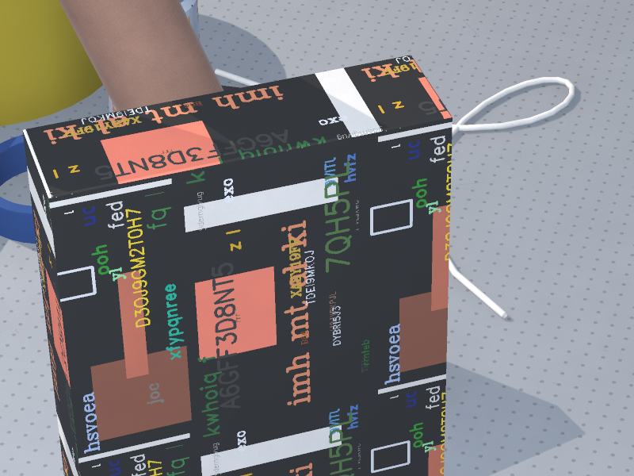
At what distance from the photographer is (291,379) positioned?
1.08 m

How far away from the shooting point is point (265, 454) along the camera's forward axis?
1101mm

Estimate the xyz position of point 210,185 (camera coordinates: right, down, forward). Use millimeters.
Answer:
(-48, -24, 992)

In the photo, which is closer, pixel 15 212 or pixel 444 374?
pixel 444 374

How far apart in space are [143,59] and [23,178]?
422 millimetres

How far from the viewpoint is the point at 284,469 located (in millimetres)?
1111

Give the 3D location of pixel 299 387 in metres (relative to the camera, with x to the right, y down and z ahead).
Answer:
(-0.009, 0.073, 1.081)

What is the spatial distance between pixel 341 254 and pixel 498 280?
0.34m

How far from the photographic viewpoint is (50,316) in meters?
1.06

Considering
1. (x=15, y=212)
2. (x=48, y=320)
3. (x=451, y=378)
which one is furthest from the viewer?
(x=15, y=212)

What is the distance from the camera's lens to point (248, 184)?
99.8cm

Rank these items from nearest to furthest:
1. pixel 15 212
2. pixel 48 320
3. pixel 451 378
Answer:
1. pixel 48 320
2. pixel 451 378
3. pixel 15 212

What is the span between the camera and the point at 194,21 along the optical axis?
146.0cm

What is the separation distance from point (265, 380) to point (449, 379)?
24.5cm

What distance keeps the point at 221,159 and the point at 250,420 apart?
0.16 meters

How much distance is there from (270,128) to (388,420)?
187mm

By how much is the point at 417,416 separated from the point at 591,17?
57.0 centimetres

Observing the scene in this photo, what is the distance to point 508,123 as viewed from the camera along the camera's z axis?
1495 mm

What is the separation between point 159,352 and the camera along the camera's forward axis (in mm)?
1040

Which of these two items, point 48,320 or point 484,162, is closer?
point 48,320

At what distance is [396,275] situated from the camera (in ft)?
3.47

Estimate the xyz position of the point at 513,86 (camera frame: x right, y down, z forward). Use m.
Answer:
(0.137, -0.106, 1.531)

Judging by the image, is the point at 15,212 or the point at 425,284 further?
the point at 15,212
